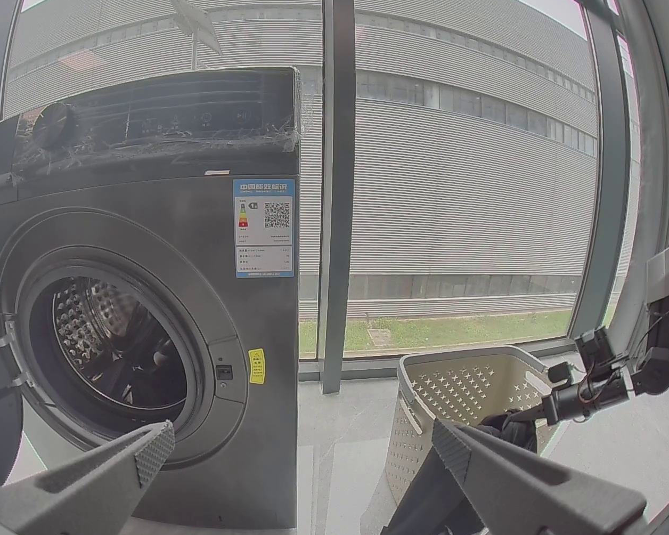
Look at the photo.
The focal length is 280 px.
Q1. Say how far the spot at [285, 99] is from the spot at [275, 92]. (in centimetres) Return JSON.
A1. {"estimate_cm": 1.4}

Q2. Point to any machine. Return JSON.
A2. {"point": [158, 229]}

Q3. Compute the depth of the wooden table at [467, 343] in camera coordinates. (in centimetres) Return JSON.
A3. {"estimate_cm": null}

